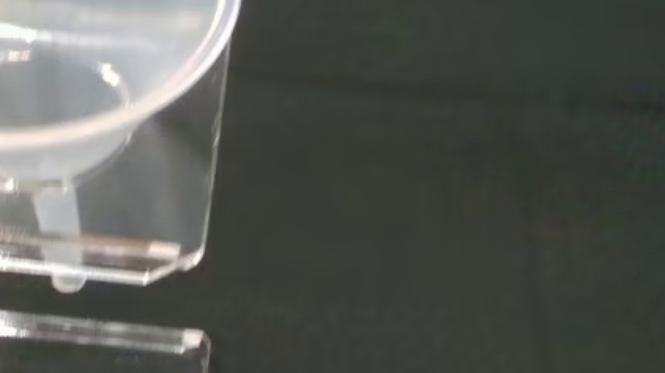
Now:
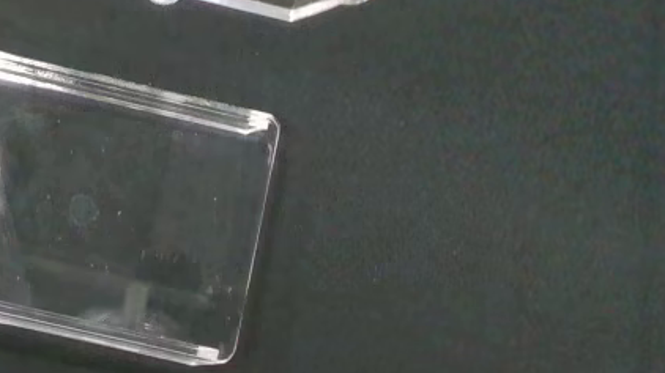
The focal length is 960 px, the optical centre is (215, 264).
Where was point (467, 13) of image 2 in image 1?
[363, 225]
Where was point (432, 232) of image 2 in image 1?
out of view
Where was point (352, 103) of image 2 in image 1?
[272, 312]
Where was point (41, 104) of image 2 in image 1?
out of view
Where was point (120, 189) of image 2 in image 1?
out of view
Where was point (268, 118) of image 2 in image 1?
[200, 335]
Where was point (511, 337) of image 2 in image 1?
out of view
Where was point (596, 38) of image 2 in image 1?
[477, 233]
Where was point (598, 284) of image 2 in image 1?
out of view
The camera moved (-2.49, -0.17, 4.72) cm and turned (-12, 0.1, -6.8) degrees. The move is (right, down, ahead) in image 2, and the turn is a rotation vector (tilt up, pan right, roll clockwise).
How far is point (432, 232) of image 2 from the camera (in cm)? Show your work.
Same point in image 1: out of view, so can't triangulate
Depth by eye ≈ 34.6 cm
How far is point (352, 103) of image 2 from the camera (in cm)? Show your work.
Same point in image 1: (272, 312)
Lens distortion: small
Corrected for the turn = (272, 312) rotated by (12, -0.1, 6.8) degrees = (277, 117)
Disparity in x = 277 - 352 = -75 px
Pixels from centre = 277 - 215 = 62 px
Depth = (focal length · move right - pixels from centre · move ahead) / disparity = (960 · (-2.49) - 62 · 4.72) / (-75) = (-2390.4 - 292.64) / (-75) = -2683.04 / (-75) = 35.8 cm
